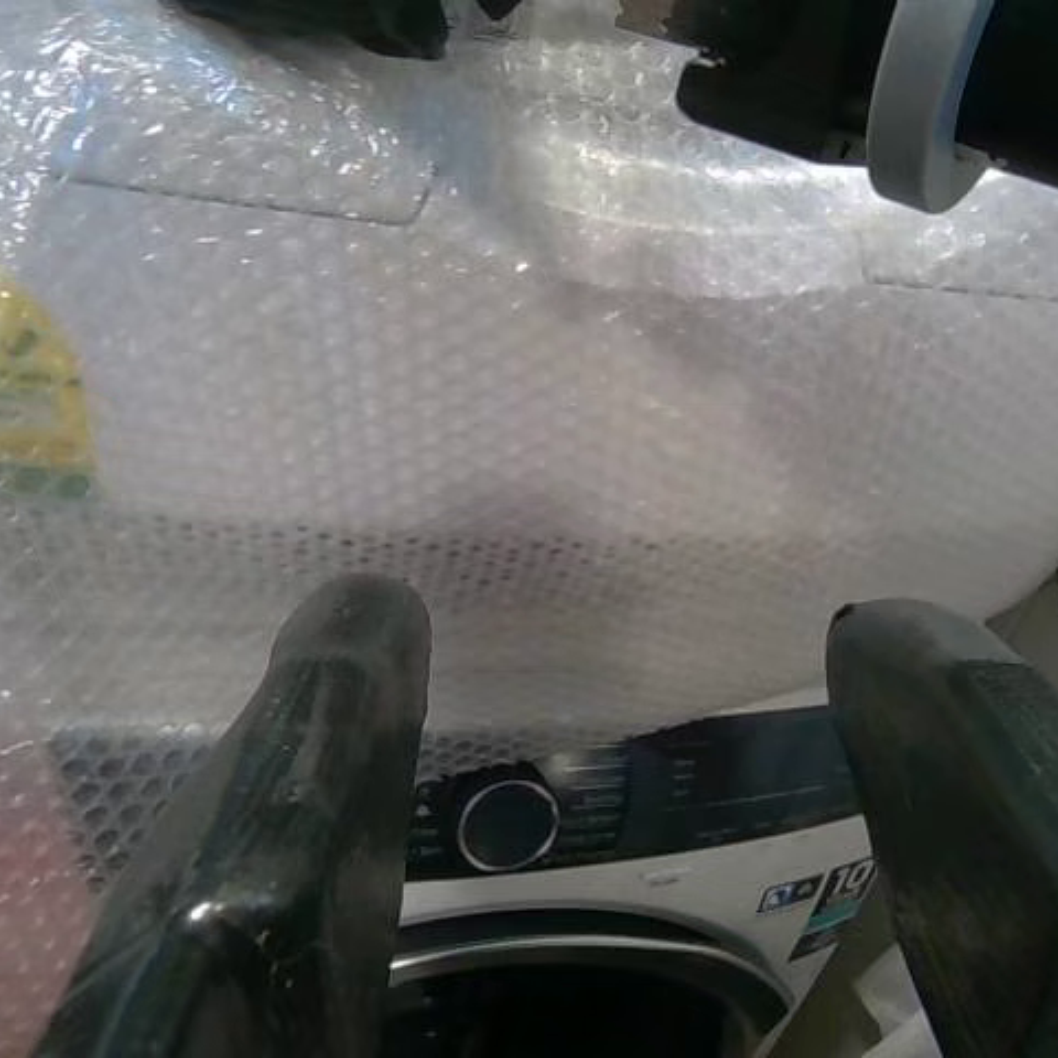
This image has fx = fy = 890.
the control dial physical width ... 4.9 centimeters.
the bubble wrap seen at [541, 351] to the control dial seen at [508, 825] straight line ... 24.7 centimeters.
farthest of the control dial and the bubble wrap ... The control dial.
